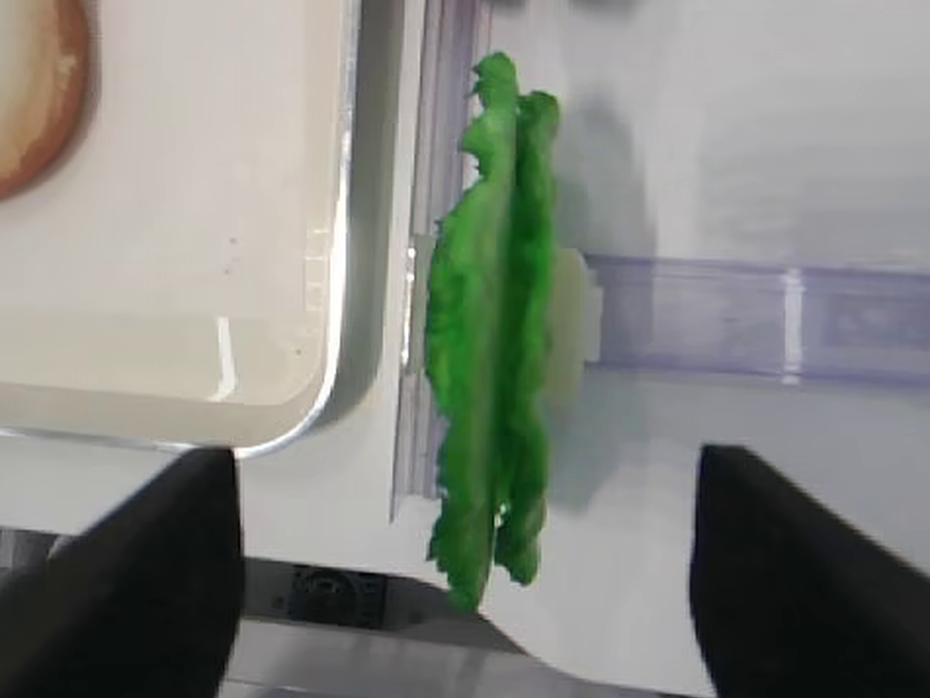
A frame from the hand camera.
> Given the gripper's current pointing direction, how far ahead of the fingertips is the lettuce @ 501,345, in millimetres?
61 mm.
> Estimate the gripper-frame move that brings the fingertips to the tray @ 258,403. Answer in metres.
Left: 0.064 m, down: 0.069 m, forward: 0.163 m.
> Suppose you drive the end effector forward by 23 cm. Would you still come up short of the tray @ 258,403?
Nope.
